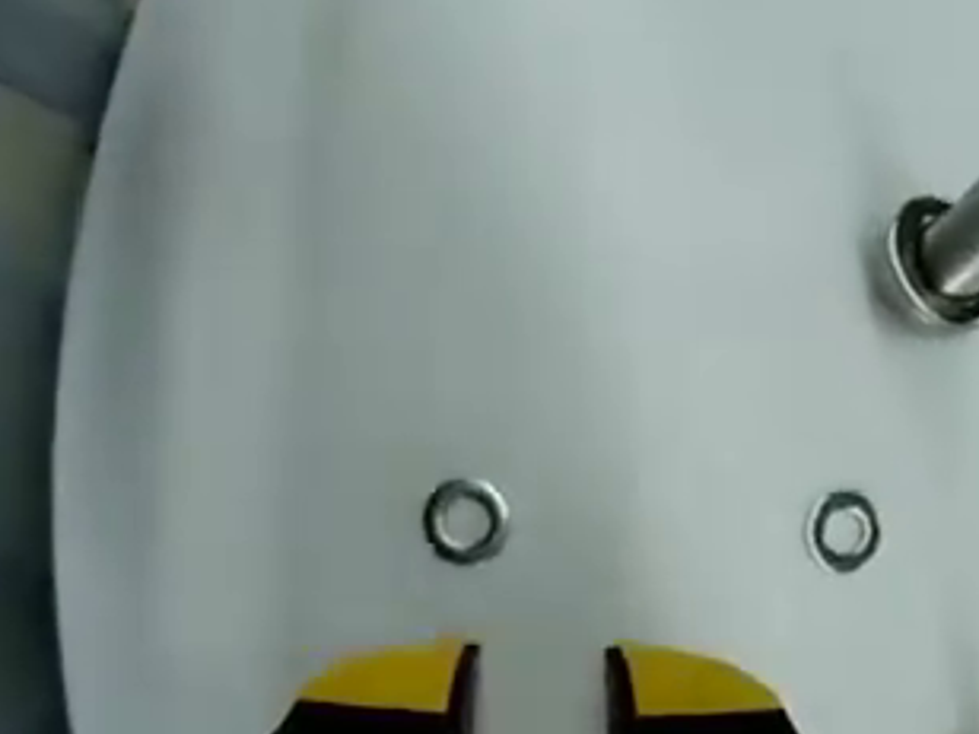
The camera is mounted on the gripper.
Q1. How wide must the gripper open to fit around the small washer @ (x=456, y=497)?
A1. 1.9 centimeters.

